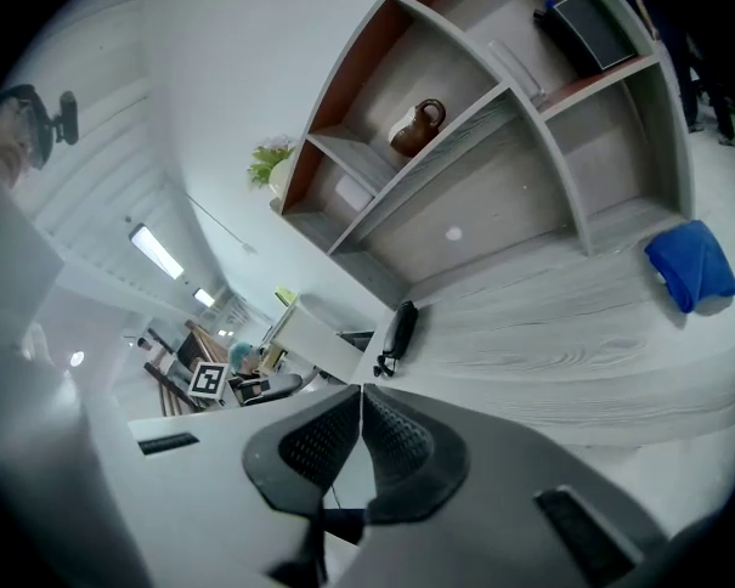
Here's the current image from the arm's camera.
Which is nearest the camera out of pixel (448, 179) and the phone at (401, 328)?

pixel (448, 179)

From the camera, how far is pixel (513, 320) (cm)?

30.8

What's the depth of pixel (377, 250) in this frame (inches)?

27.4

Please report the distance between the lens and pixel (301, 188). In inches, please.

21.0

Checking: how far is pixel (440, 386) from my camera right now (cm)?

34.4

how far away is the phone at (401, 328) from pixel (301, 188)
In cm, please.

53.9

